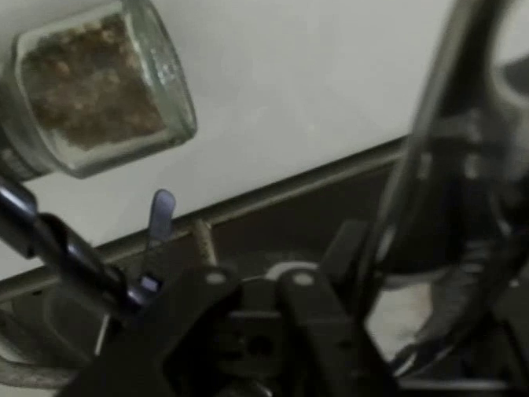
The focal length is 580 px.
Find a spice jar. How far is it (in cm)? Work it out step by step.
Pixel: (77, 107)
Opposite edges: (19, 35), (68, 173)
Size in pixels = sqrt((68 - 19)**2 + (173 - 35)**2) = 146 px
Real size ~ 3.8 cm
Depth = focal length * real size / size in pixels = 580 * 3.8 / 146 = 15.1 cm
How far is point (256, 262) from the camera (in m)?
0.259
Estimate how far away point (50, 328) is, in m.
0.260
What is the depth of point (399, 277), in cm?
10.5
